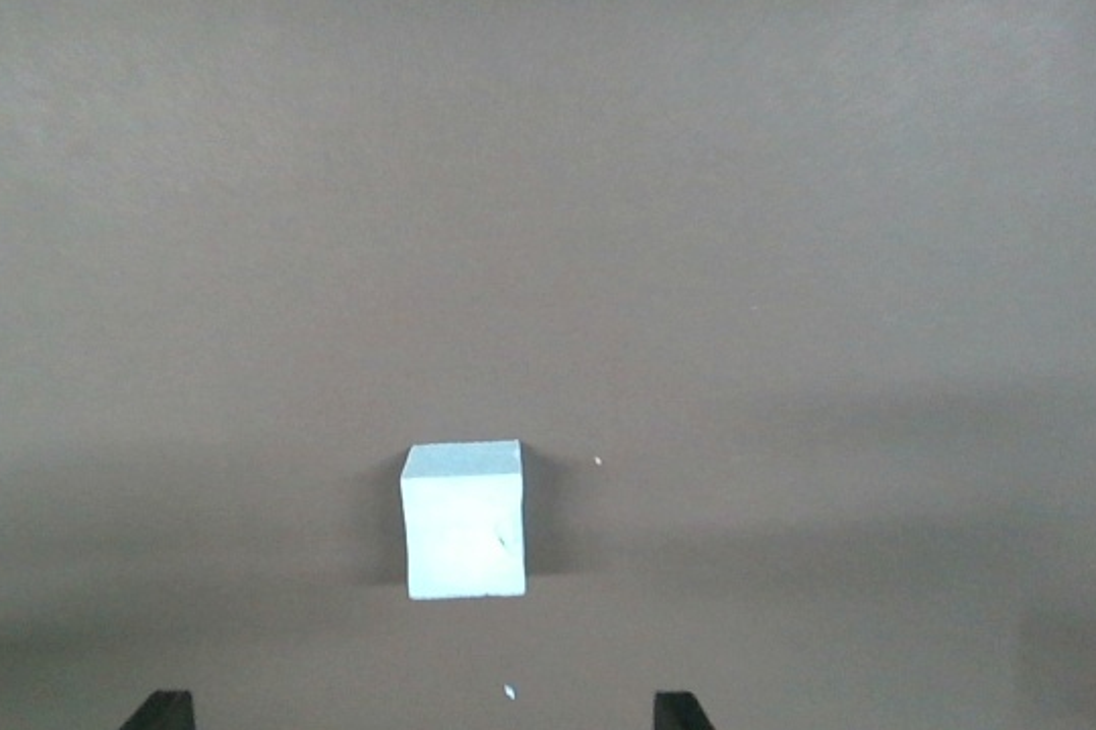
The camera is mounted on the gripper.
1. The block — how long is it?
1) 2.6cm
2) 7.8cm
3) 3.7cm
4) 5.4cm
2
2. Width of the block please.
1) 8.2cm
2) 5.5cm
2
